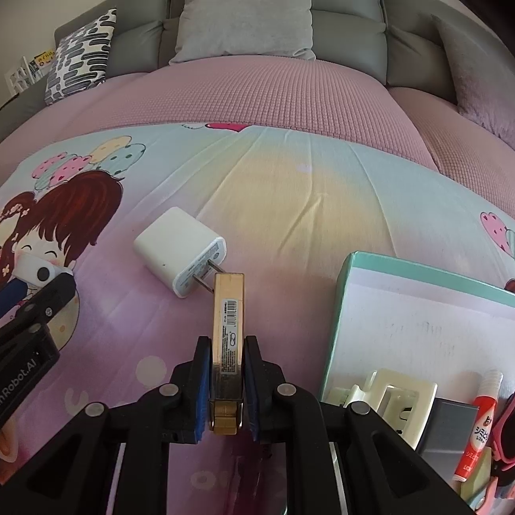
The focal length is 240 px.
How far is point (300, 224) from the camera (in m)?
0.16
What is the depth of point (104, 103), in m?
0.41
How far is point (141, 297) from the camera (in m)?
0.15
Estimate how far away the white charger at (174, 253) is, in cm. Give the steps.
Actual size ≈ 4.1 cm
Edges: (154, 274), (204, 225)
Apparent size = √((204 − 154)² + (274 − 225)²) = 70 px
Depth = focal length × actual size ÷ apparent size = 240 × 4.1 ÷ 70 = 14.1 cm
